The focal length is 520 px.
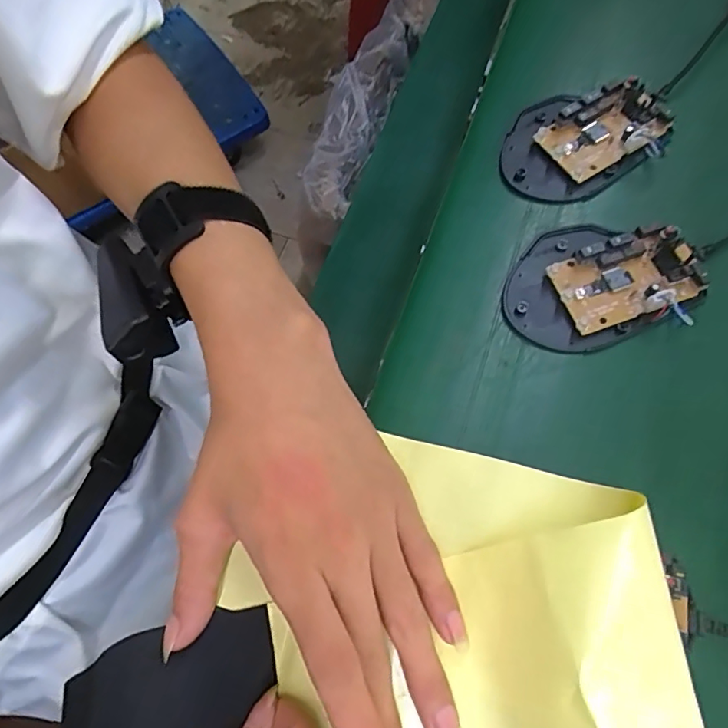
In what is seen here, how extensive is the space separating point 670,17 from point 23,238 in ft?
1.751

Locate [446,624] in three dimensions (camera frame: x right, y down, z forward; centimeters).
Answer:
(3.6, 11.3, 22.4)

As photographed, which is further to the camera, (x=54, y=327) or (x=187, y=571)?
(x=54, y=327)

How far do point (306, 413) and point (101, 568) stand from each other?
0.759 ft

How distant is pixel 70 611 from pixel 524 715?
0.295 m

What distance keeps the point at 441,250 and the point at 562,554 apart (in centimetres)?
18.3

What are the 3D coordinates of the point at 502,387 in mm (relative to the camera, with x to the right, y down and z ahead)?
(74, 12, 274)

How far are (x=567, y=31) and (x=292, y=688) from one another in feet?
1.841

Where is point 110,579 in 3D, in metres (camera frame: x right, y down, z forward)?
(-0.175, 0.149, 0.358)

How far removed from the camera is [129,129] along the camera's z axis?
0.278 meters

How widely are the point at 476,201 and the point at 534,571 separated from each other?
0.216 m

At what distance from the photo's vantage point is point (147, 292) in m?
0.269

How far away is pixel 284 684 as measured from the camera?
230 mm

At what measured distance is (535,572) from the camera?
20.9 cm

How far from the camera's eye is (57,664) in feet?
1.138

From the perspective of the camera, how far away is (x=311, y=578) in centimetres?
20.4

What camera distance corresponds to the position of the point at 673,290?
269 mm

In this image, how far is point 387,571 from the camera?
8.57 inches

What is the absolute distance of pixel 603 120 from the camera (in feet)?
1.016

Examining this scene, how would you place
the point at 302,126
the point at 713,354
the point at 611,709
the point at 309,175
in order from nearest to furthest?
the point at 611,709
the point at 713,354
the point at 309,175
the point at 302,126

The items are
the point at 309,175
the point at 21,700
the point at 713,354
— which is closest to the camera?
the point at 713,354

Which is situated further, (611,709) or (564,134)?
(564,134)

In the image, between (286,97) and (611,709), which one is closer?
(611,709)
